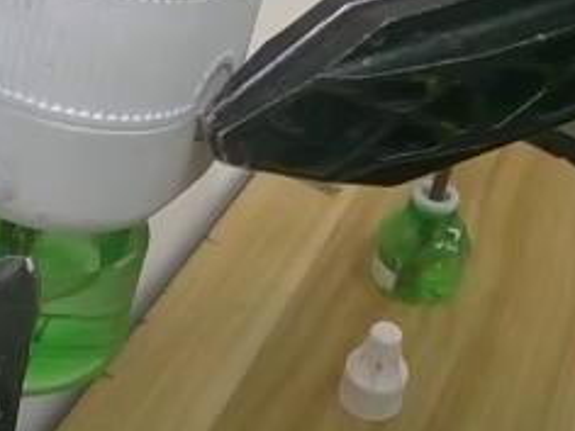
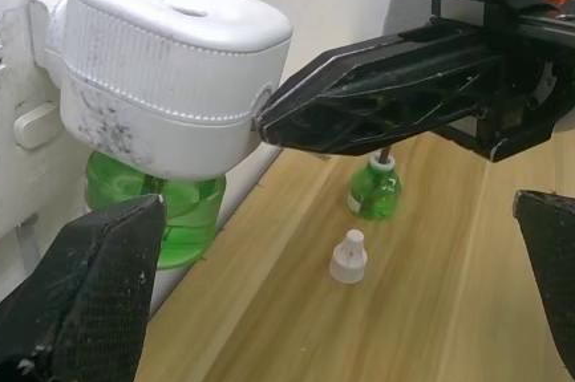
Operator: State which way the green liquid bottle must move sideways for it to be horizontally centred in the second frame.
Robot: right
